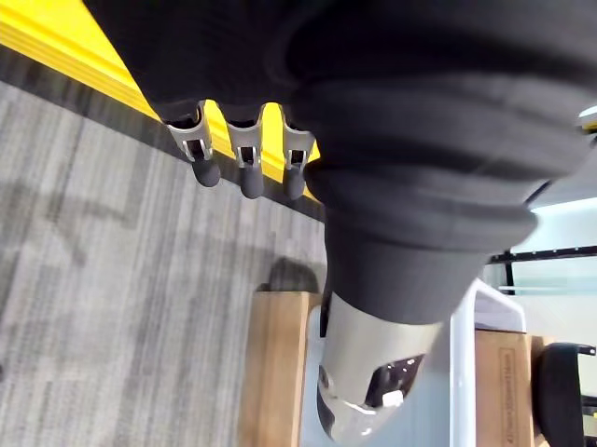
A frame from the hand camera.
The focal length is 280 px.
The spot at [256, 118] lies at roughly 13 cm from the camera.
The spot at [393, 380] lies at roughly 8 cm from the camera.
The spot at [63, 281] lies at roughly 49 cm from the camera.
